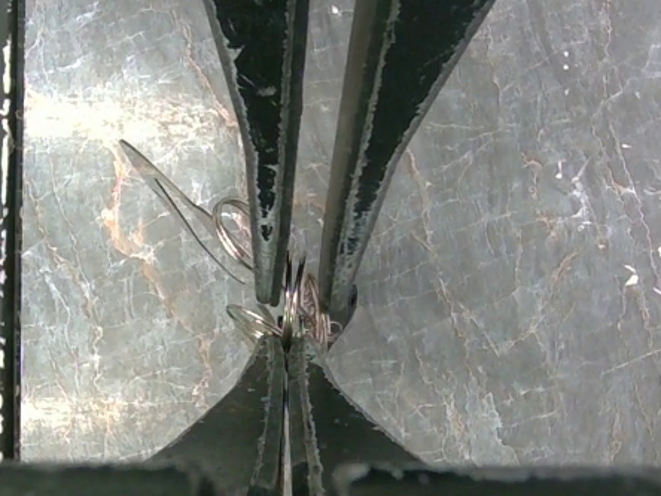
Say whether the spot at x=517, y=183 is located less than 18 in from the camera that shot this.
yes
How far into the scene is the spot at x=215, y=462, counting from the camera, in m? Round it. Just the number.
0.08
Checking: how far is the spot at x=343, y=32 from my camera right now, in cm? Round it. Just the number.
35
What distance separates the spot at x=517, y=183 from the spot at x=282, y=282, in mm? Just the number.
259
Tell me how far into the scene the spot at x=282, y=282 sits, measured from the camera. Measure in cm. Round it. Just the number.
13
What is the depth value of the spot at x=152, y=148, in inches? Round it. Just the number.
13
